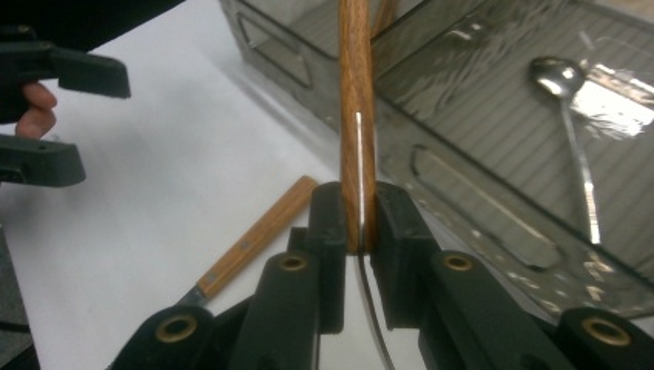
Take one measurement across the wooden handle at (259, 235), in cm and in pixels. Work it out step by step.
True size ≈ 9.6 cm
Endpoints: (204, 292), (314, 180)
Apparent size = √((314 - 204)² + (292 - 180)²) = 157 px
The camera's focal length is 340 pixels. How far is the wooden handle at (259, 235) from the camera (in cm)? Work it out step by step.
Depth = focal length × true size / apparent size = 340 × 9.6 / 157 = 20.8 cm
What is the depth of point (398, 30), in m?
0.197
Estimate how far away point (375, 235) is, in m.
0.083
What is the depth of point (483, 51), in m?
0.245
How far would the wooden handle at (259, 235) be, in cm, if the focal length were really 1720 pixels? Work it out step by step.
Depth = focal length × true size / apparent size = 1720 × 9.6 / 157 = 105.2 cm
